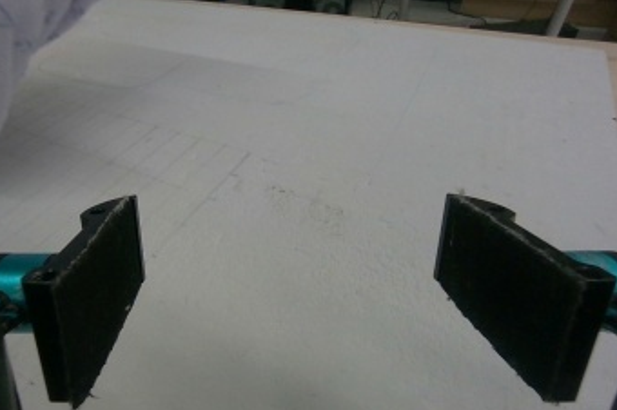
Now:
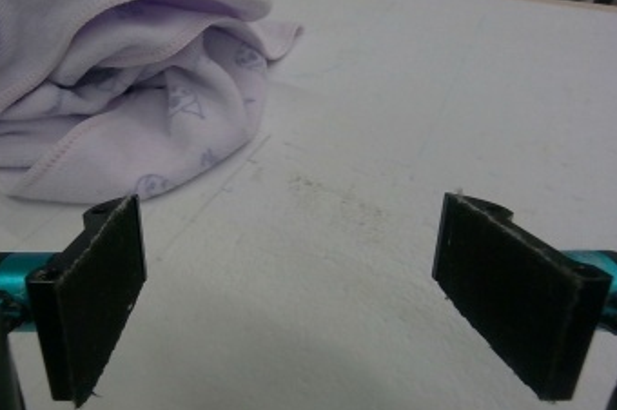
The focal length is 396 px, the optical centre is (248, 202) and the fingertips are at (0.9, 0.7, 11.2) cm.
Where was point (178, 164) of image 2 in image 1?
[169, 176]
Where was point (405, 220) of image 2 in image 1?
[363, 217]
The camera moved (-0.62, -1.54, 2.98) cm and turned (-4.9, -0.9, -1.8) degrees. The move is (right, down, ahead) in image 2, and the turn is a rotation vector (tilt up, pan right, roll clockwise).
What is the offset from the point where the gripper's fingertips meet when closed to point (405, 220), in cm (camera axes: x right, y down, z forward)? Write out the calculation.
In image 1: (363, 217)
Lens distortion: small
Corrected for the turn = (363, 217) rotated by (4.9, 0.9, 1.8) degrees = (370, 187)
Shift in x = 370 − 405 = -35 px
Pixels from centre = 370 − 248 = 122 px
Depth = (focal length × move right − pixels from centre × move ahead) ÷ shift = (396 × (-0.62) − 122 × 2.98) ÷ (-35) = (-245.52 − 363.56) ÷ (-35) = -609.08 ÷ (-35) = 17.4 cm
Right of the camera = (x − centre x) × depth ÷ focal length = (405 − 248) × 17.4 ÷ 396 = 6.9 cm
Down from the camera = (y − centre y) × depth ÷ focal length = (220 − 202) × 17.4 ÷ 396 = 0.8 cm
Offset = (right, down, depth) − fingertips = (6.9, 0.8, 17.4) − (0.9, 0.7, 11.2) = (6.0, 0.1, 6.2) cm
Between the fingers? no
